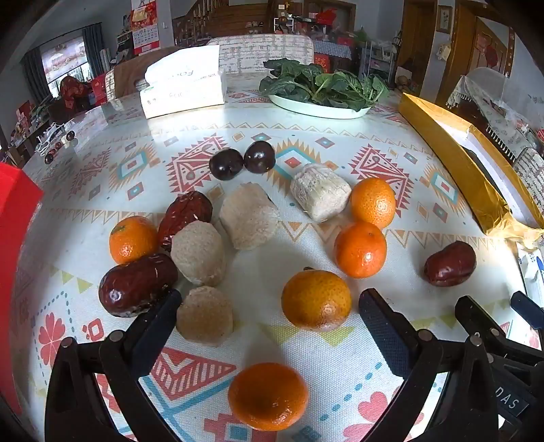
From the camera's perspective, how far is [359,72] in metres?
2.636

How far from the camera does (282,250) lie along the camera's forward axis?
0.439ft

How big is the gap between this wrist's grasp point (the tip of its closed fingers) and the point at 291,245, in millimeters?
28

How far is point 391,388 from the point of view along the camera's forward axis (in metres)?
0.078

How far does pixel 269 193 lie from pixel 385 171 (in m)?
0.125

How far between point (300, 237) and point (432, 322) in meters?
0.113

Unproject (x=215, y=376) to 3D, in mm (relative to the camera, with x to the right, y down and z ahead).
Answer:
(-30, 78, 88)

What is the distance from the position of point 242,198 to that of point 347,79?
25.7cm

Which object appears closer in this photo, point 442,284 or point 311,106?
point 442,284

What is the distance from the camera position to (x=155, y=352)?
0.070 meters

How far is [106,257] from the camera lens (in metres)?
0.128

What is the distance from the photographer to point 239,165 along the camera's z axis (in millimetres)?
169

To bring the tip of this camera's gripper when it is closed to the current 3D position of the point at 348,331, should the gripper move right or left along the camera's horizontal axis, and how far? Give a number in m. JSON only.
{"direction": "right", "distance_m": 0.044}

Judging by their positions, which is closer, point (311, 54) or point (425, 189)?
point (425, 189)

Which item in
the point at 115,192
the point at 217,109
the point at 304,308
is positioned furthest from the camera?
the point at 217,109

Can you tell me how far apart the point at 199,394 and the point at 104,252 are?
0.129 metres

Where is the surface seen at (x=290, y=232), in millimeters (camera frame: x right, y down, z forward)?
(13, 2, 143)

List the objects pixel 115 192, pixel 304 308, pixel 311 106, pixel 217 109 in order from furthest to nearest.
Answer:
pixel 217 109, pixel 311 106, pixel 115 192, pixel 304 308

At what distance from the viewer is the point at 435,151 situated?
8.70 inches

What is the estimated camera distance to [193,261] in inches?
3.72

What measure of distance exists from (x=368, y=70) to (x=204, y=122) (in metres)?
3.847

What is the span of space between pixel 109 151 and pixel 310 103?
30.1 centimetres

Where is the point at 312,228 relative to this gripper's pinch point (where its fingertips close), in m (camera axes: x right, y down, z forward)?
(0.029, -0.035, 0.014)

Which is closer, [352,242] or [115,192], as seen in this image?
[352,242]

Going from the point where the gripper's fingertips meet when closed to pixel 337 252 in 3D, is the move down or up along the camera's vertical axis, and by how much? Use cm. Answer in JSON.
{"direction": "up", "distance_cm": 2.2}

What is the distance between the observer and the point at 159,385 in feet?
0.264

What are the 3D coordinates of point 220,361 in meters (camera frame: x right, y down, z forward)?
(-0.027, 0.070, 0.093)
